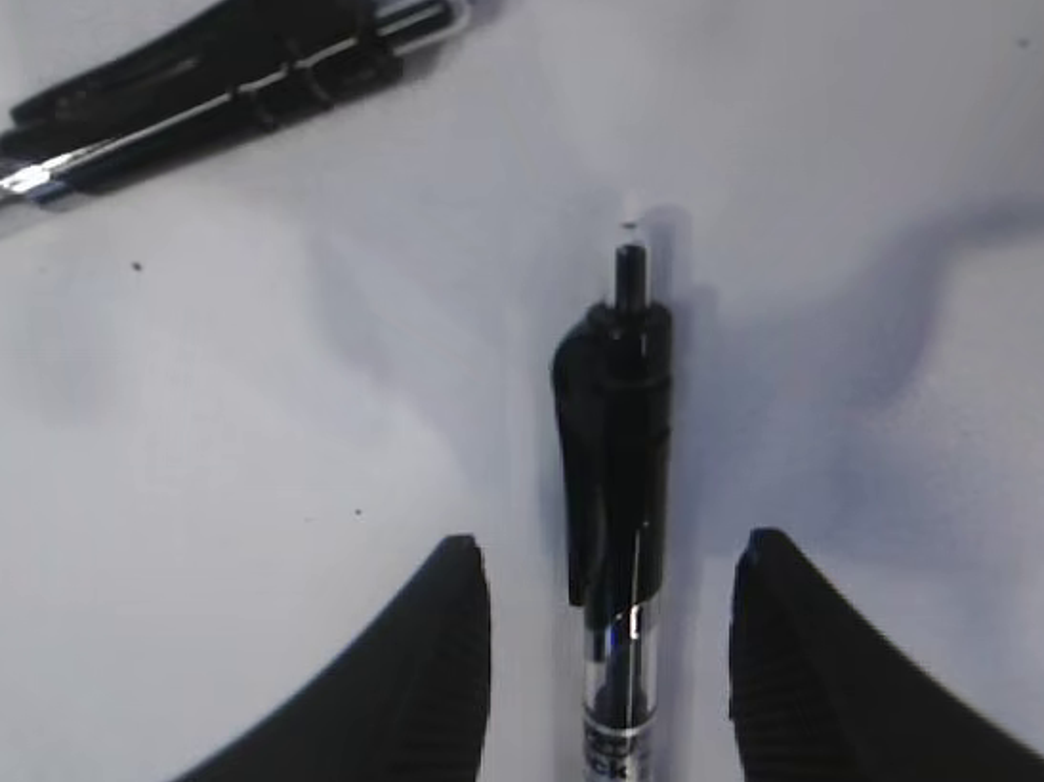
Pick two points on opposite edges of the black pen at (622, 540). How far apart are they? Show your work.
Real span ~ 1.4 cm
Opposite edges: (567, 540), (663, 540)
Span in pixels = 663 - 567 = 96 px
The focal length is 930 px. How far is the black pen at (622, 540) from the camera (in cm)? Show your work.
Depth = focal length * real span / span in pixels = 930 * 1.4 / 96 = 13.6 cm
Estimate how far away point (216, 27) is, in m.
0.11
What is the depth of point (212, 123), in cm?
11.4
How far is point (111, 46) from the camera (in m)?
0.12
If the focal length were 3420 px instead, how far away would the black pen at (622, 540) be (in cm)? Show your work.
Depth = focal length * real span / span in pixels = 3420 * 1.4 / 96 = 49.9 cm
